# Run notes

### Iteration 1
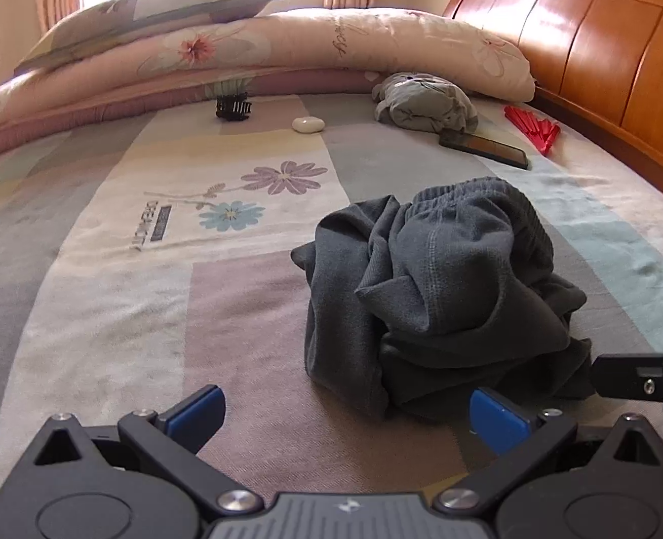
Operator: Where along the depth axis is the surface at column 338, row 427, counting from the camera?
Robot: About 21.8cm
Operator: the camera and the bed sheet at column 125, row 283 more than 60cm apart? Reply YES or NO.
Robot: NO
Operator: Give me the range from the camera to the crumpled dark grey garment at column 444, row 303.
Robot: About 16.1cm
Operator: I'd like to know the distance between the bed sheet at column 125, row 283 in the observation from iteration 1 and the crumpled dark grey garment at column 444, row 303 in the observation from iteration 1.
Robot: About 28.7cm
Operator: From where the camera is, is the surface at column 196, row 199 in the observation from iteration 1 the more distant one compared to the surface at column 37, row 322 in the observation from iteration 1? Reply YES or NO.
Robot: YES

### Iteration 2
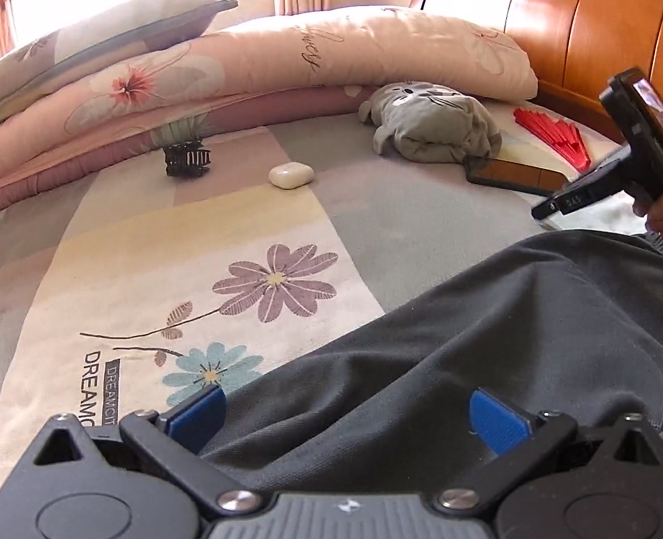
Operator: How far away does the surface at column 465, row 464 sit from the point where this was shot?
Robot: About 17.6cm
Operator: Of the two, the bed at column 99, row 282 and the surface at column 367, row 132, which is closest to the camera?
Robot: The bed at column 99, row 282
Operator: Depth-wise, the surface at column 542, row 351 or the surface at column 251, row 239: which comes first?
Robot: The surface at column 542, row 351
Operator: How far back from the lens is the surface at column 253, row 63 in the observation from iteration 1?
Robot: About 76.4cm
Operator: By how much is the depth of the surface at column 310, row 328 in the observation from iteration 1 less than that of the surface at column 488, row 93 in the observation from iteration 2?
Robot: 50.1cm

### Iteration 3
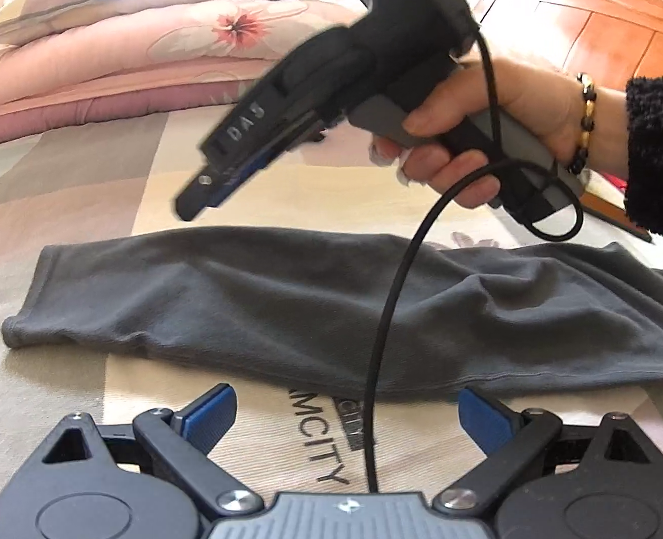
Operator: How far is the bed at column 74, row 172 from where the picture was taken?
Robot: About 36.7cm

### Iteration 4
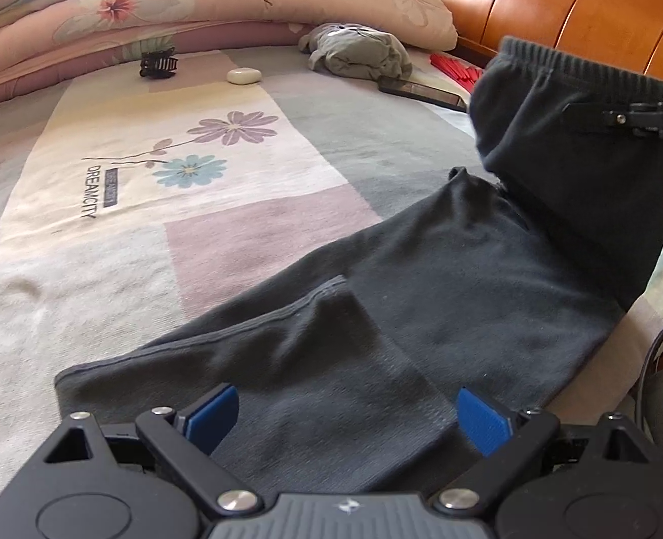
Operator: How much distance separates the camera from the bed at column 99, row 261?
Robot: About 24.6cm
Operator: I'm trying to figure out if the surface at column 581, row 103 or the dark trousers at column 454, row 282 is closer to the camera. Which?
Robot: The surface at column 581, row 103
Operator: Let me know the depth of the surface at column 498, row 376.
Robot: About 20.4cm
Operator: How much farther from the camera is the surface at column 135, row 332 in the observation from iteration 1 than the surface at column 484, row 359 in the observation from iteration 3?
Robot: 5.9cm
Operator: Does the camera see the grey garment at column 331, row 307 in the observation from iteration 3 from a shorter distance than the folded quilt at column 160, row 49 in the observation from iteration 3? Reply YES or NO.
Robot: YES
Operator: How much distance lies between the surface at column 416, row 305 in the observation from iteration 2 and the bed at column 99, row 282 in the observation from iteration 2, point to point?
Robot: About 31.4cm
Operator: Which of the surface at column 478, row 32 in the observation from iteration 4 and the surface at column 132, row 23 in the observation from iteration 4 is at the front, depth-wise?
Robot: The surface at column 132, row 23 in the observation from iteration 4
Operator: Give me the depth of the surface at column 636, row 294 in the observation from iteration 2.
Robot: About 25.8cm
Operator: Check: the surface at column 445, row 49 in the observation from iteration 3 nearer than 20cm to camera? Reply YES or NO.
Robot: YES
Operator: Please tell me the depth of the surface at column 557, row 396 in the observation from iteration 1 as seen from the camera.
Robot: About 22.2cm
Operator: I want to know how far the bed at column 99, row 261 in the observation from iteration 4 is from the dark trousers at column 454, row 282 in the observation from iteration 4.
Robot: About 26.2cm
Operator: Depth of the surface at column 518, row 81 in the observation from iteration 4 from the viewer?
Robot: About 20.9cm
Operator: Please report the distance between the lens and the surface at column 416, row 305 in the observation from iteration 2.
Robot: About 27.8cm
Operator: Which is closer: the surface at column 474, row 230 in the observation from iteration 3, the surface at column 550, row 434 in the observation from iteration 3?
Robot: The surface at column 550, row 434 in the observation from iteration 3
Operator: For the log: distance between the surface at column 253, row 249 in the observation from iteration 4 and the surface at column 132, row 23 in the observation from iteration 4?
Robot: About 68.9cm
